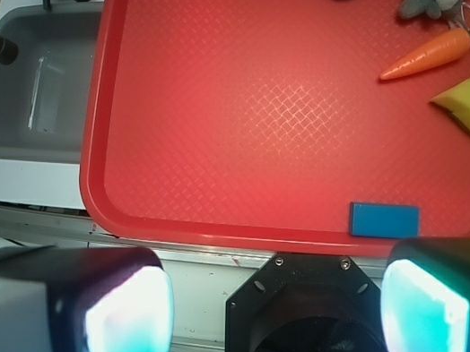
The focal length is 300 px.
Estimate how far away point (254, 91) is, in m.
0.28
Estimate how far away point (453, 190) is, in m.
0.27
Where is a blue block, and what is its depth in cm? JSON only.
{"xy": [385, 219], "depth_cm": 25.8}
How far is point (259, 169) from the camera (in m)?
0.28
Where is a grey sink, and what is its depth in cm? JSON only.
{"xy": [39, 93], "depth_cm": 29.6}
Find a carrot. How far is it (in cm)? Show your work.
Position in the image: (431, 53)
Endpoints: (433, 39), (443, 64)
Span in pixels = sqrt((443 - 433)**2 + (64 - 39)**2) = 27 px
Actual span ~ 2.5 cm
Depth = focal length * actual span / span in pixels = 300 * 2.5 / 27 = 27.8 cm
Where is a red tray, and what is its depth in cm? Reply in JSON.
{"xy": [95, 120], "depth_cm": 27.4}
